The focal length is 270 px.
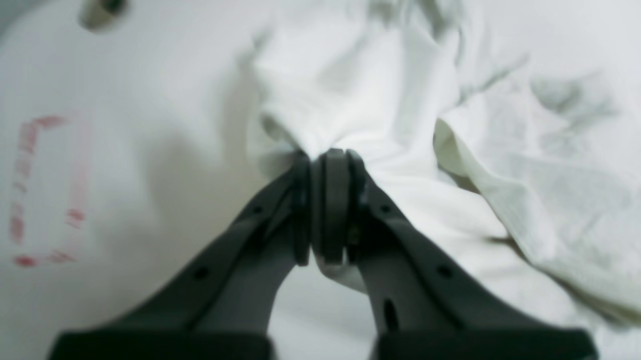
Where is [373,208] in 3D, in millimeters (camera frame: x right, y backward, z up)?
(15, -86, -8)

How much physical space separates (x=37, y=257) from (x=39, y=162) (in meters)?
0.107

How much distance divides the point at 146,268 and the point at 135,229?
0.039 metres

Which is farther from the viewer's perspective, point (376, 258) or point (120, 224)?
point (120, 224)

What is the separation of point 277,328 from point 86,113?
0.317 m

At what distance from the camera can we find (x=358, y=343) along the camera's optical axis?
0.649 feet

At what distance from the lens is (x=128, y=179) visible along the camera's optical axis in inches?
10.47

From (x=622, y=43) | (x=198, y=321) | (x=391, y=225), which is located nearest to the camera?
(x=198, y=321)

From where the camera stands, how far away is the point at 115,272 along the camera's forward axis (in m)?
0.241

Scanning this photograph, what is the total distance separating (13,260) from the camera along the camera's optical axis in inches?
10.04

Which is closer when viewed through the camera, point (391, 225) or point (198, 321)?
point (198, 321)

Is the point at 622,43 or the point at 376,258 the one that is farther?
the point at 622,43

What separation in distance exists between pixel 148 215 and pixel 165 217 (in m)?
0.016

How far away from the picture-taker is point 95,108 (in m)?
0.305

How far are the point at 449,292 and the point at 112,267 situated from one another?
0.953ft

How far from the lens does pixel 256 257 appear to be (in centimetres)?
7.3

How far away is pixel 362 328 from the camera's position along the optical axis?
20.1 centimetres

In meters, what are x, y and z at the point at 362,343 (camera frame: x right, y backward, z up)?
(0.027, -0.197, -0.117)

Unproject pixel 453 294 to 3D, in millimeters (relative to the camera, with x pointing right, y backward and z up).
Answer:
(26, -56, -23)

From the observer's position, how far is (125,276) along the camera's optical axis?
0.239 meters

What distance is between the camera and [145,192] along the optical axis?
25.9 cm

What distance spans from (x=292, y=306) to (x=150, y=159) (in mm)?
199

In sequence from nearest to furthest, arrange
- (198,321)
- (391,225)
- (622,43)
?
(198,321) → (391,225) → (622,43)
